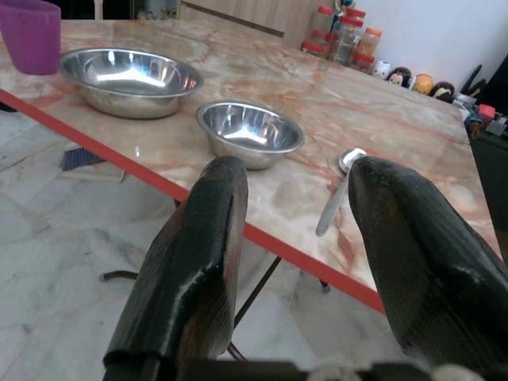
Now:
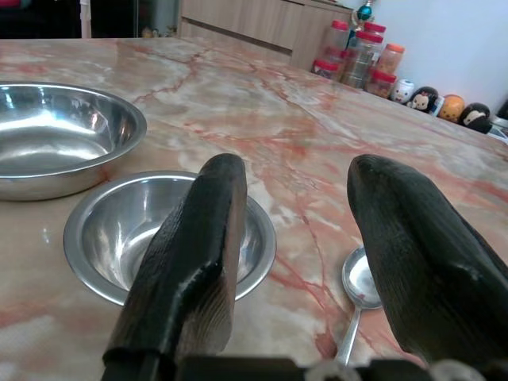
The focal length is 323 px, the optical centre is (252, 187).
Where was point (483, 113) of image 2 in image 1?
[449, 90]
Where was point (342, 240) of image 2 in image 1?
[337, 150]
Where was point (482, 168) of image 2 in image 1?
[435, 121]
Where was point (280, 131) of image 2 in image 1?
[287, 91]
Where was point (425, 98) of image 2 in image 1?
[400, 77]
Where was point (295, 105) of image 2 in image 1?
[295, 75]
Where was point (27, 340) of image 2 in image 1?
[184, 174]
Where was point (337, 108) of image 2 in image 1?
[327, 78]
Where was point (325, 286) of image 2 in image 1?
[329, 168]
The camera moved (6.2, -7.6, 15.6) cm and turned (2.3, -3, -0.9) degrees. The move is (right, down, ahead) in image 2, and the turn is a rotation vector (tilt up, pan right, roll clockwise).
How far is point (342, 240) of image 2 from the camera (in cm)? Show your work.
Match in image 1: (337, 150)
Lens distortion: small
Corrected for the turn = (337, 150) rotated by (-2.3, 3, 0.9) degrees = (355, 164)
Parallax in y = 164 − 240 = -76 px
Pixels from centre = 164 − 187 = -23 px
Depth = (focal length × move down − pixels from centre × move ahead) / parallax = (323 × (-7.6) − (-23) × 15.6) / (-76) = (-2454.8 − (-358.8)) / (-76) = -2096 / (-76) = 27.6 cm
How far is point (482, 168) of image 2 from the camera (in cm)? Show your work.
Match in image 1: (435, 121)
Lens distortion: small
Corrected for the turn = (435, 121) rotated by (-2.3, 3, 0.9) degrees = (458, 136)
Parallax in y = 136 − 168 = -32 px
Pixels from centre = 136 − 187 = -51 px
Depth = (focal length × move down − pixels from centre × move ahead) / parallax = (323 × (-7.6) − (-51) × 15.6) / (-32) = (-2454.8 − (-795.6)) / (-32) = -1659.2 / (-32) = 51.9 cm
